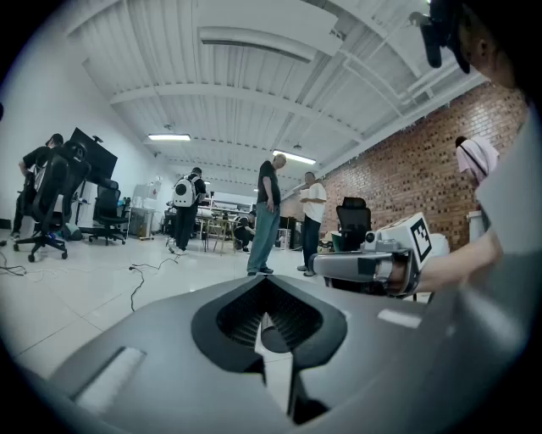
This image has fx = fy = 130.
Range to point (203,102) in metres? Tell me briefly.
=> Around 1.96m.
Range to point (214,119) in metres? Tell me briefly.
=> Around 2.44m.
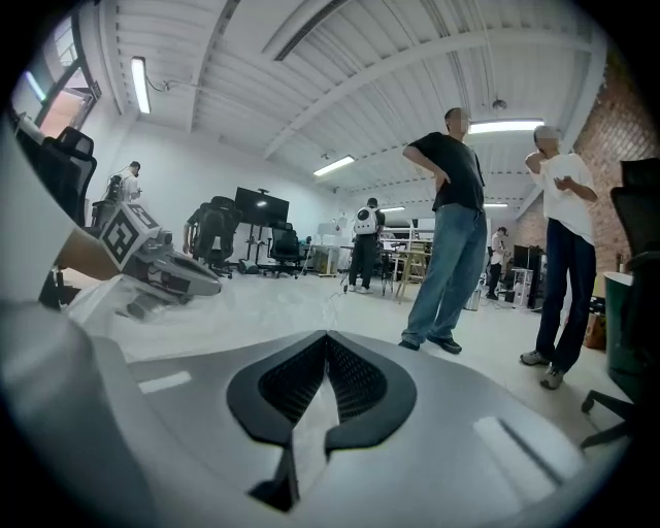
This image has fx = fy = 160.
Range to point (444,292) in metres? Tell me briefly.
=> Around 0.91m.
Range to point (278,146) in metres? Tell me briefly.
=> Around 2.92m.
